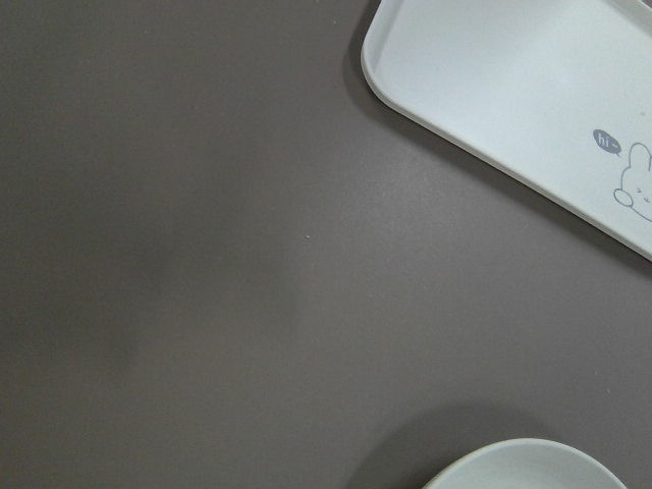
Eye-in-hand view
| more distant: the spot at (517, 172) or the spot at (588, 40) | The spot at (588, 40). |
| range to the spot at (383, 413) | 256 millimeters. |
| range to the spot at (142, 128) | 248 millimeters. |
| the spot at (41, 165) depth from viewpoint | 228 millimeters. |
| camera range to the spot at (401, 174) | 294 millimeters. |
